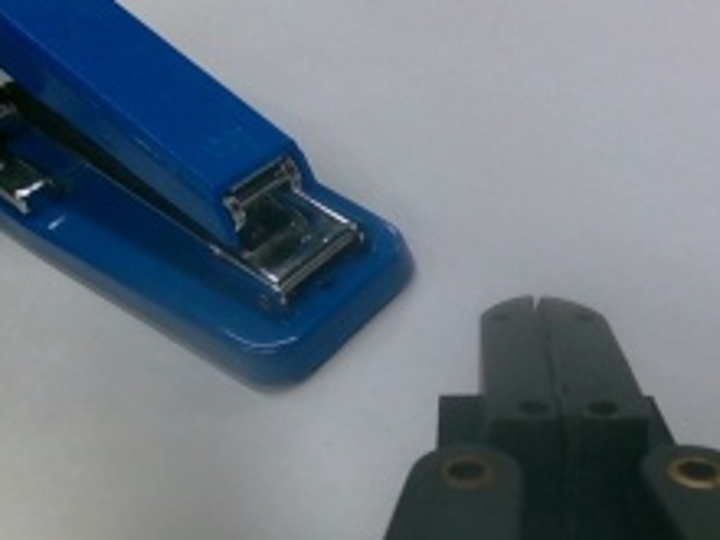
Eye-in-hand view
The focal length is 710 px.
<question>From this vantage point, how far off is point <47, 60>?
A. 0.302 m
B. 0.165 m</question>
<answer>B</answer>
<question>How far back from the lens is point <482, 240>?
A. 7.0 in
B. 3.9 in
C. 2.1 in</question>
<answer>A</answer>
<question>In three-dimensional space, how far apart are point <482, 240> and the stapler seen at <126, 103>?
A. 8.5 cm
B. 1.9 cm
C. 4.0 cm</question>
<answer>A</answer>
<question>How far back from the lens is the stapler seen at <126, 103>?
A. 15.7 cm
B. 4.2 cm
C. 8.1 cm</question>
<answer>A</answer>
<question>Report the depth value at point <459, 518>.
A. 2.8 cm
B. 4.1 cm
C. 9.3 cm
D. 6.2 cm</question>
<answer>D</answer>
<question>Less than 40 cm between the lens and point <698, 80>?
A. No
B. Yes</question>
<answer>B</answer>
